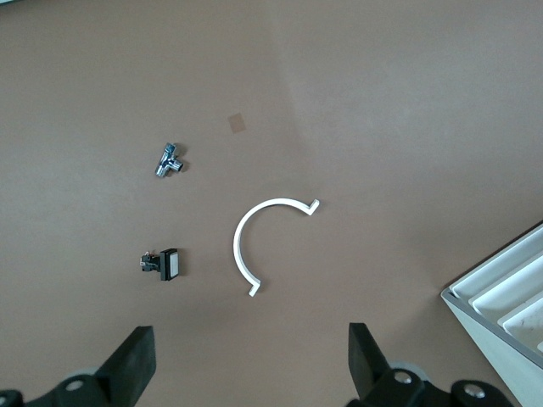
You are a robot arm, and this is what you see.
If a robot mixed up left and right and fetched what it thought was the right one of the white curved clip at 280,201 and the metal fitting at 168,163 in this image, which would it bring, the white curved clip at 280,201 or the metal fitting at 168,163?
the metal fitting
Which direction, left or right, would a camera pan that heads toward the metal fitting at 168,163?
left
